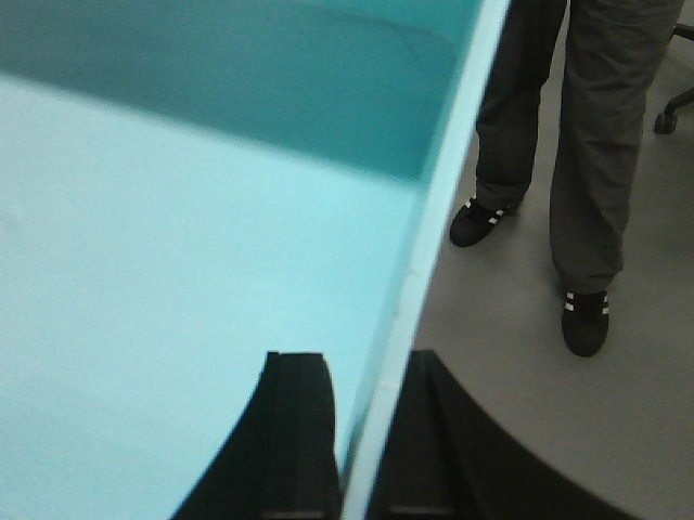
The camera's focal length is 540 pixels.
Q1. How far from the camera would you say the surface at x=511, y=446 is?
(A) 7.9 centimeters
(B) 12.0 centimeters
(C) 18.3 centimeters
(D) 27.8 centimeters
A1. A

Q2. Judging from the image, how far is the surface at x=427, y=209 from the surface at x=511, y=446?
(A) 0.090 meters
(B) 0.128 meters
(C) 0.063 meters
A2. C

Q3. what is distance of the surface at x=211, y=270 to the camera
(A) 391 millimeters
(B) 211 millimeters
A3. B

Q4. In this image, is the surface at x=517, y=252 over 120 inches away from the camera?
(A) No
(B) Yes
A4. A

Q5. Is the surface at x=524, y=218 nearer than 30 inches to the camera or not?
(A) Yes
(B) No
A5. B

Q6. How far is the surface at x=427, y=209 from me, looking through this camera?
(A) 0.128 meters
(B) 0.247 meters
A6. A

